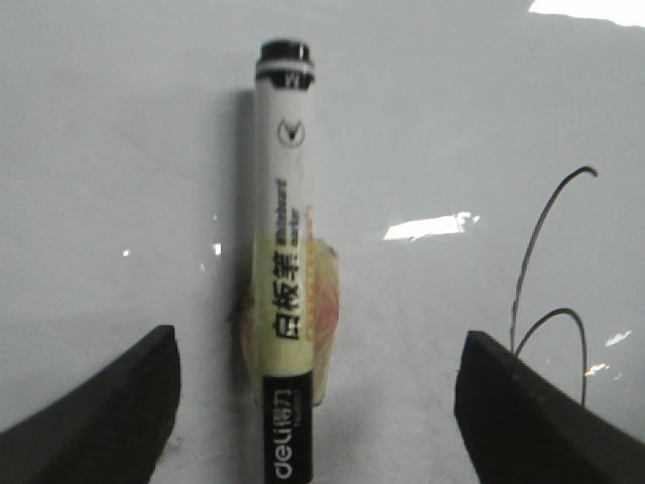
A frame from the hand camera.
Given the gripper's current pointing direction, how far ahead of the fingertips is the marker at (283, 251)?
Roughly 0.4 in

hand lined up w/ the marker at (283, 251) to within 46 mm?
Yes

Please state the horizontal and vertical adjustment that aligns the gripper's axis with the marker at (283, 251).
Left by 0.3 in; up by 0.9 in

